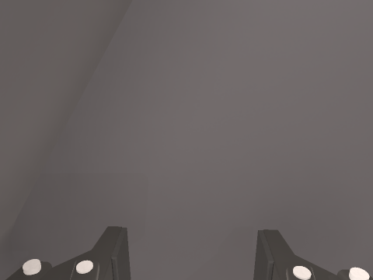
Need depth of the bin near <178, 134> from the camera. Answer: 4.3in
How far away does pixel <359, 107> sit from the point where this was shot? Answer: 4.0in
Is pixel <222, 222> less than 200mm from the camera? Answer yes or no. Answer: Yes
